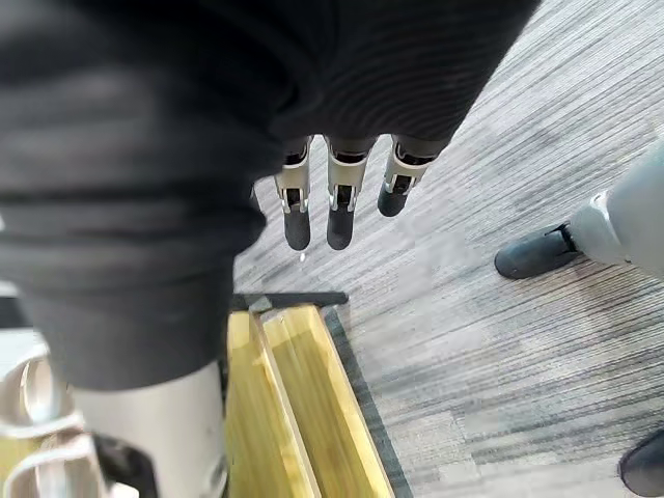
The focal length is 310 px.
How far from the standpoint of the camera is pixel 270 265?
81.5 cm

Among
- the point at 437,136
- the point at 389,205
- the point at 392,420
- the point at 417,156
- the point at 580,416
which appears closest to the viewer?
the point at 437,136

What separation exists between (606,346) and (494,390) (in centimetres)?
17.4

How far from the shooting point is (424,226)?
1.980ft

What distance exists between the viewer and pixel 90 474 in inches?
11.73

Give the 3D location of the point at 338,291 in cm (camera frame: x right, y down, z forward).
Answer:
(3.3, 6.7, 69.8)

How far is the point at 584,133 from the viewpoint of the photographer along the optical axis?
0.482m

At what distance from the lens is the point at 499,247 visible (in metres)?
0.535

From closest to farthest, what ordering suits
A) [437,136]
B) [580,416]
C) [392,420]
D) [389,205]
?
[437,136] < [389,205] < [580,416] < [392,420]

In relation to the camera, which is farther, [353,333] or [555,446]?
[353,333]

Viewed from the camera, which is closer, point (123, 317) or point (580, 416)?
point (123, 317)

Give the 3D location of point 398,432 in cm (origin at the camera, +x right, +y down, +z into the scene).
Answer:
(14.7, 33.4, 61.1)

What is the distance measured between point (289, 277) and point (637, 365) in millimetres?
639

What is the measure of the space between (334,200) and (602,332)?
1.715 feet

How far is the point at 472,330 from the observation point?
55.0 cm

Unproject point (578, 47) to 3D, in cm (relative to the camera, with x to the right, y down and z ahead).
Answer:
(40.7, -34.2, 49.2)

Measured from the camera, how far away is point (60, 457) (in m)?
0.297

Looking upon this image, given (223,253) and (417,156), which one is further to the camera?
(417,156)

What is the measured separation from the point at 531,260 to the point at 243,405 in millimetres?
483

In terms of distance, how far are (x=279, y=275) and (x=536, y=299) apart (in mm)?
541

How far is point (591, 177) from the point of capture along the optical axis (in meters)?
0.474

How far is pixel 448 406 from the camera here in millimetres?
565
